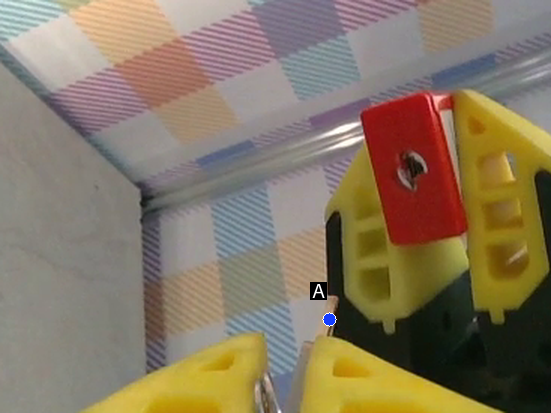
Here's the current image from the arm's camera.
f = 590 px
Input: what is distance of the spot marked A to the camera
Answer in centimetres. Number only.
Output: 16.9
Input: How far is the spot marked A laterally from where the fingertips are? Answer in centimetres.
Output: right: 1.3
